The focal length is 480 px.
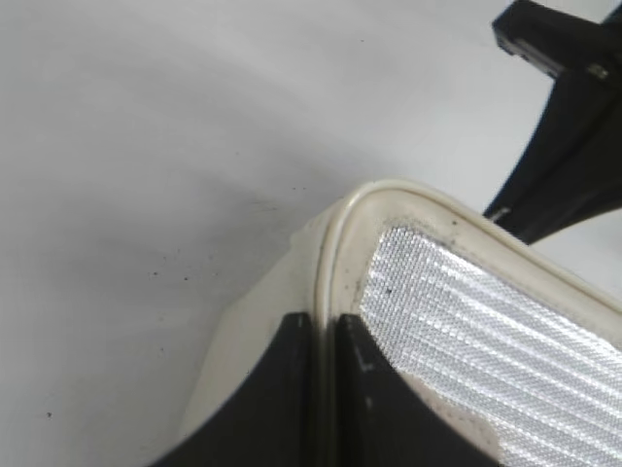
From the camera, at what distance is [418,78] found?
319 mm

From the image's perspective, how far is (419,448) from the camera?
0.067 m

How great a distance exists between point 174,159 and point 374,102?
0.129m

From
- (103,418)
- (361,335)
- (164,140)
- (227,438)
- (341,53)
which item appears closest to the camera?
(227,438)

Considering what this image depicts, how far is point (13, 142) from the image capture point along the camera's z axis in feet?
0.742

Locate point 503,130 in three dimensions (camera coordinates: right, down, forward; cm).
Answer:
(13.2, -5.9, 32.8)

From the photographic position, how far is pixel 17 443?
0.191 meters

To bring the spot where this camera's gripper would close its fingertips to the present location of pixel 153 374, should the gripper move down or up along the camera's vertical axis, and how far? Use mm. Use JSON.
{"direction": "down", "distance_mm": 34}

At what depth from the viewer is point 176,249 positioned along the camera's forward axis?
23.4 centimetres

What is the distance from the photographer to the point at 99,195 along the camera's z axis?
231 mm

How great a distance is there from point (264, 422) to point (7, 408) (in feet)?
0.566

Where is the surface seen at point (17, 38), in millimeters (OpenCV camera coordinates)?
(-148, -90, 242)

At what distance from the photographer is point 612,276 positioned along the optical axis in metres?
0.319

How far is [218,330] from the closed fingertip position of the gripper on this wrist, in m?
0.119

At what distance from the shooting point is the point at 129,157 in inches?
9.50

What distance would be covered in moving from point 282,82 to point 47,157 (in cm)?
13.2

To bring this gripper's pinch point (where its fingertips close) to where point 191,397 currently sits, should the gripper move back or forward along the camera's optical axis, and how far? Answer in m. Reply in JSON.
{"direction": "forward", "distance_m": 0.095}

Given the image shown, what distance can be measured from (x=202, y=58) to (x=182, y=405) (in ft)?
0.600

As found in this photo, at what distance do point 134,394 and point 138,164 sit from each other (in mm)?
109

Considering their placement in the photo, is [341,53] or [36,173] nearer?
[36,173]

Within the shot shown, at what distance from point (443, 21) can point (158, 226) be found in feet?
0.808

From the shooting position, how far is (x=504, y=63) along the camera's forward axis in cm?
35.0

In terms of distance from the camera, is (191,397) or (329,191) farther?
(329,191)

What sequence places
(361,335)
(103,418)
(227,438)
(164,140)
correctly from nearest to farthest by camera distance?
(227,438)
(361,335)
(103,418)
(164,140)

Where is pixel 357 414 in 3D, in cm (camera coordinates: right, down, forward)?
(0.7, 3.2, 7.7)

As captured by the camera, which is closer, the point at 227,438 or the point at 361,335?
the point at 227,438

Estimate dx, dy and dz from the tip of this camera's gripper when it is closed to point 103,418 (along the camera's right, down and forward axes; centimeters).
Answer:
(-9.0, 4.9, 8.3)
